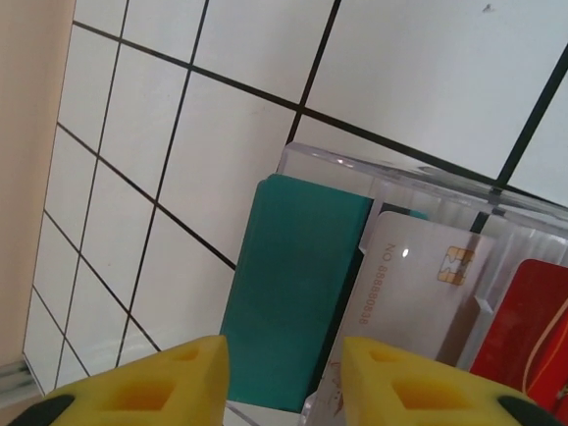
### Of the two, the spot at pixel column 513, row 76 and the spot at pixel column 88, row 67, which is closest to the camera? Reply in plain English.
The spot at pixel column 513, row 76 is in front.

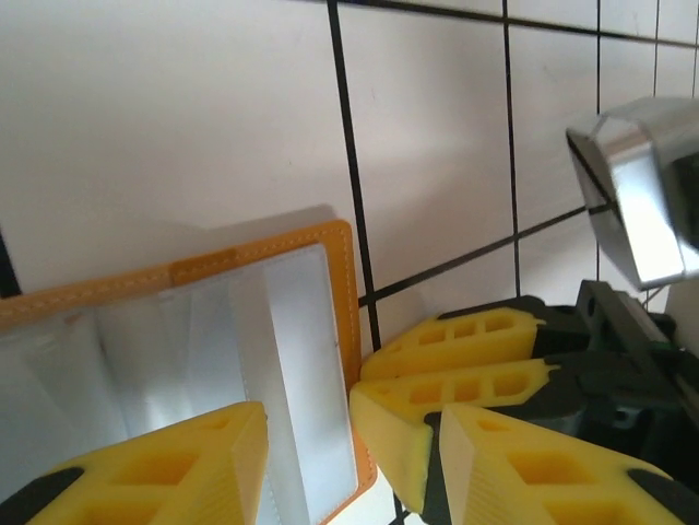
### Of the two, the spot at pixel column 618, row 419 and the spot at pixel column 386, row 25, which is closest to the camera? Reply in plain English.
The spot at pixel column 618, row 419 is in front.

